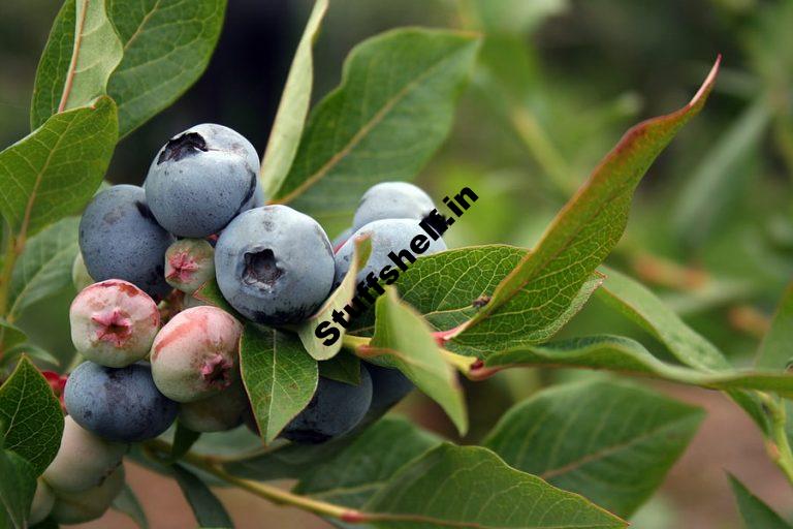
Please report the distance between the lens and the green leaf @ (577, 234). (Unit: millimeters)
171 millimetres.
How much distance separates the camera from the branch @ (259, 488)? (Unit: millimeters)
215 millimetres.
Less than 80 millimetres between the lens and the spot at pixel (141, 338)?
No.
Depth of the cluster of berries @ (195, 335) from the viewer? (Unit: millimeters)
177 millimetres.
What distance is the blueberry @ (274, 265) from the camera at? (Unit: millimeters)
177 millimetres.
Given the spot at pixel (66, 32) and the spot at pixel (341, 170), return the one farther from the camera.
The spot at pixel (341, 170).
